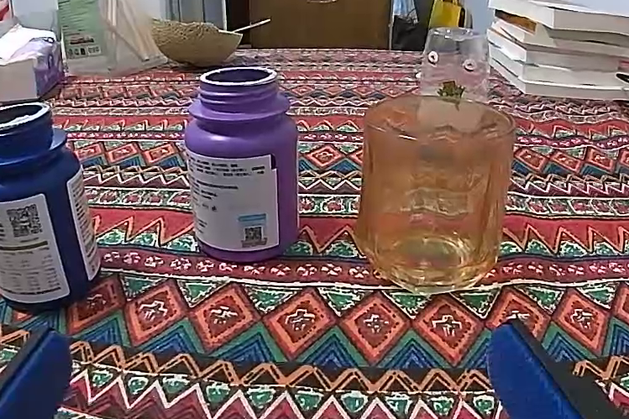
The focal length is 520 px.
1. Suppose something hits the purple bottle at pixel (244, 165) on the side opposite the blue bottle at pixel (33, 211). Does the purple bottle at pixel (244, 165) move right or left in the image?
left
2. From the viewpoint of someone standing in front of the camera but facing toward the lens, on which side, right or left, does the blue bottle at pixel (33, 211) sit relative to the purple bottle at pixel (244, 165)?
right
